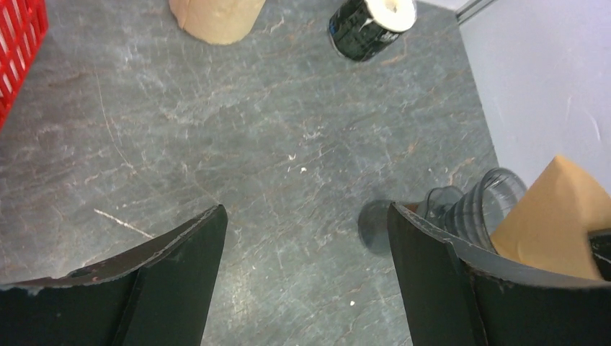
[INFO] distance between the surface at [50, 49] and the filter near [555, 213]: 52.6 cm
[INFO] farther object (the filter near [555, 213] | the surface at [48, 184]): the surface at [48, 184]
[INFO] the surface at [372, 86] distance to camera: 55.8 cm
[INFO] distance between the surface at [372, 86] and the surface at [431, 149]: 16.9 cm
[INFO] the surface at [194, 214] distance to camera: 36.9 cm
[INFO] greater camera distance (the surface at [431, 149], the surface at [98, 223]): the surface at [431, 149]
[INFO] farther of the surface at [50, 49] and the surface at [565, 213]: the surface at [50, 49]
